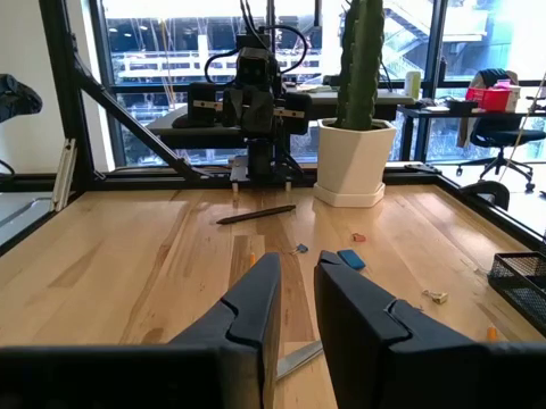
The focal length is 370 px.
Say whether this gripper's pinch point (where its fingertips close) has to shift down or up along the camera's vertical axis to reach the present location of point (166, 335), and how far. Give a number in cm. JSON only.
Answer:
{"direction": "down", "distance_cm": 10.7}

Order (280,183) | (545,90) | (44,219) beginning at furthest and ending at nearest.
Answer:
(545,90), (280,183), (44,219)

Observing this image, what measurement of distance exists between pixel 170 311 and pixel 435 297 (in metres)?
0.290

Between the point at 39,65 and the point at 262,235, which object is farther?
the point at 39,65

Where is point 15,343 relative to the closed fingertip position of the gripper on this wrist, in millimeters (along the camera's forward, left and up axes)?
(226, 248, -110)

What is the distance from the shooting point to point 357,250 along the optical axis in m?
0.519

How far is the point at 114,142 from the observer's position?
3.221 meters

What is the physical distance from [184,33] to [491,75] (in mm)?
2515

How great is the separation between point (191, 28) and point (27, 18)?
120.9 cm

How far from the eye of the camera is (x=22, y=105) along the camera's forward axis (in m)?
1.120

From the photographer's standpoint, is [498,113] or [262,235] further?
[498,113]

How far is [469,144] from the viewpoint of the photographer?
347.2 centimetres

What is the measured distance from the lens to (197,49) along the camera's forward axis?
321.6cm

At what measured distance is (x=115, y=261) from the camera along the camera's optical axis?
0.486m

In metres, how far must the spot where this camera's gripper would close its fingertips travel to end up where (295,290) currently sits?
0.329

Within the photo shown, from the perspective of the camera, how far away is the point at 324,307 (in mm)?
92

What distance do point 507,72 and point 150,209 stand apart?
3.158 m

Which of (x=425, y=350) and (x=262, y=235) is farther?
(x=262, y=235)

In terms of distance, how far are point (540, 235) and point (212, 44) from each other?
3.172 metres

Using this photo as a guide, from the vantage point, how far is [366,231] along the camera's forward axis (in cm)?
57.9

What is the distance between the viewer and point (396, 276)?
1.496 ft

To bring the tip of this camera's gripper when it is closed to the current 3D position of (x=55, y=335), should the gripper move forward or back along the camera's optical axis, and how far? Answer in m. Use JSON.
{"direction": "forward", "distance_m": 0.240}

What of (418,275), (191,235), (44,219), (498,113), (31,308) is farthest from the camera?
(498,113)

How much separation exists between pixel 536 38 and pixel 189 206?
3925mm

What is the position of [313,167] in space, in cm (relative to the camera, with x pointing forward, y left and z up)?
(81.8, -8.9, 8.1)

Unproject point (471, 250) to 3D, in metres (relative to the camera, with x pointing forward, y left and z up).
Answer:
(0.521, -0.279, -0.065)

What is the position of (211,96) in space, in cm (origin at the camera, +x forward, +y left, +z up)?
(55.8, 9.4, 16.4)
